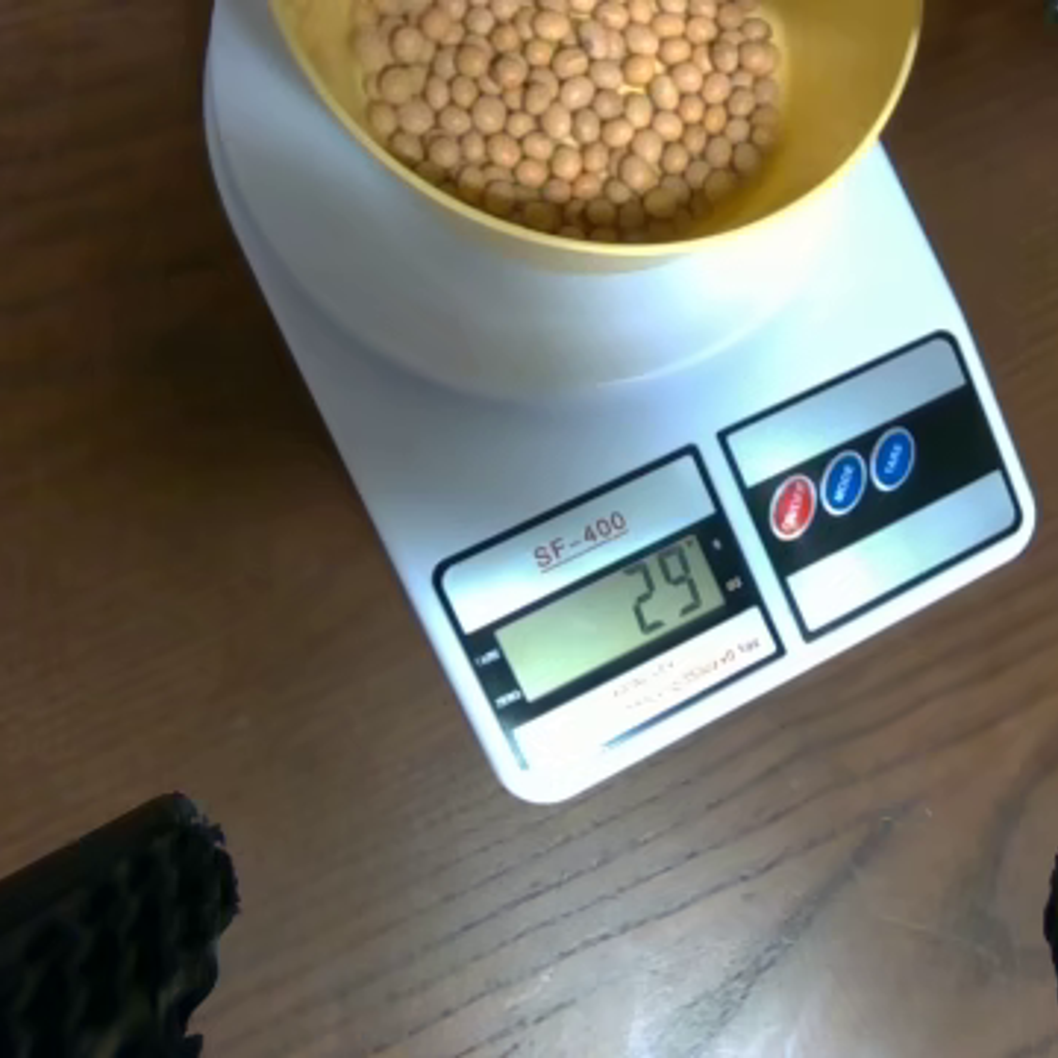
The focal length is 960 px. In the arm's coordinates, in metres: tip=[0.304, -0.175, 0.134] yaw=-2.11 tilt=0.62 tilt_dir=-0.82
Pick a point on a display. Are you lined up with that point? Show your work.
Display: pixel (653, 592)
Going straight down, the gripper lands at: (538, 746)
Gap right in the image ≈ 0.026 m
Gap up in the image ≈ 0.036 m
Image right, in the arm's axes = (cos(yaw), sin(yaw)) = (cos(-2.11), sin(-2.11)) = (-0.513, -0.858)
Image up, in the arm's axes = (-sin(yaw), cos(yaw)) = (0.858, -0.513)
Move = gap right × image right + gap up × image up = 0.026 × (-0.513, -0.858) + 0.036 × (0.858, -0.513) = (0.018, -0.041) m
New position = tip + move = (0.304, -0.175) + (0.018, -0.041) = (0.322, -0.216) m
Distance to move = √(0.018² + (-0.041)²) = 0.045 m
Lined up (within 0.02 m)? 0.045 ≥ 0.02, so no
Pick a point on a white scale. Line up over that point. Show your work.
White scale: pixel (680, 454)
Going straight down, the gripper lands at: (538, 746)
Gap right in the image ≈ 0.032 m
Gap up in the image ≈ 0.068 m
Image right, in the arm's axes = (cos(yaw), sin(yaw)) = (cos(-2.11), sin(-2.11)) = (-0.513, -0.858)
Image up, in the arm's axes = (-sin(yaw), cos(yaw)) = (0.858, -0.513)
Move = gap right × image right + gap up × image up = 0.032 × (-0.513, -0.858) + 0.068 × (0.858, -0.513) = (0.042, -0.062) m
New position = tip + move = (0.304, -0.175) + (0.042, -0.062) = (0.346, -0.237) m
Distance to move = √(0.042² + (-0.062)²) = 0.075 m
Lined up to begin with (within 0.02 m)? 0.075 ≥ 0.02, so no
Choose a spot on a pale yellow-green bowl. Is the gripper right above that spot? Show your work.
Pale yellow-green bowl: pixel (824, 45)
Going straight down, the gripper lands at: (538, 746)
Gap right in the image ≈ 0.053 m
Gap up in the image ≈ 0.149 m
Image right, in the arm's axes = (cos(yaw), sin(yaw)) = (cos(-2.11), sin(-2.11)) = (-0.513, -0.858)
Image up, in the arm's axes = (-sin(yaw), cos(yaw)) = (0.858, -0.513)
Move = gap right × image right + gap up × image up = 0.053 × (-0.513, -0.858) + 0.149 × (0.858, -0.513) = (0.101, -0.122) m
New position = tip + move = (0.304, -0.175) + (0.101, -0.122) = (0.405, -0.297) m
Distance to move = √(0.101² + (-0.122)²) = 0.158 m
Lined up (within 0.02 m)? 0.158 ≥ 0.02, so no
